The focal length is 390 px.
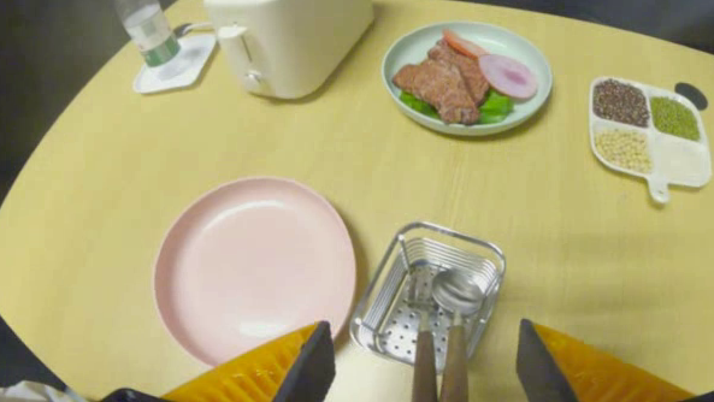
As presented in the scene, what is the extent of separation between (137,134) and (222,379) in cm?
53.0

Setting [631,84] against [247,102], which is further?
[247,102]

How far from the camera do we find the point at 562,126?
390 mm

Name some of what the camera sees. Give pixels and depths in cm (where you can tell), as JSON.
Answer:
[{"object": "wire cutlery holder", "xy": [430, 291]}, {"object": "cream toaster", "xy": [289, 23], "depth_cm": 37.7}, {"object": "spoon", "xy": [455, 336]}, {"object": "pink plate", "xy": [254, 265], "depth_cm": 36.8}, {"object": "water bottle", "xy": [145, 15]}]

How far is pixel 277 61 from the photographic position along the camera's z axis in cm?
41.6

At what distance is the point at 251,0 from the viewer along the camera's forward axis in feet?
1.135

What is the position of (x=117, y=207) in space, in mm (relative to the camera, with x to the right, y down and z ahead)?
(-322, 16, 454)

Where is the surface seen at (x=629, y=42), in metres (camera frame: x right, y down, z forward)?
(0.406, -0.280, 0.451)

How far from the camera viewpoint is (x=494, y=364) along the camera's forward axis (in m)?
0.285

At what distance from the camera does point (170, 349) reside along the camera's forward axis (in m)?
0.346

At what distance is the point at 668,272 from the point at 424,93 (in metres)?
0.331

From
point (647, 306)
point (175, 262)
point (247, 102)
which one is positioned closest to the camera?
point (647, 306)

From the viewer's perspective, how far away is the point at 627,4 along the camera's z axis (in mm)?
469

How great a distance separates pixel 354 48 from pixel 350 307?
403mm

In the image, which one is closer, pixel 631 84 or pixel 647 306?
pixel 647 306

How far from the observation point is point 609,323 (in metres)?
0.275

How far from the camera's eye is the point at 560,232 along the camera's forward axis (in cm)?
32.9

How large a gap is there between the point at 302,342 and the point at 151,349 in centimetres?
32.4
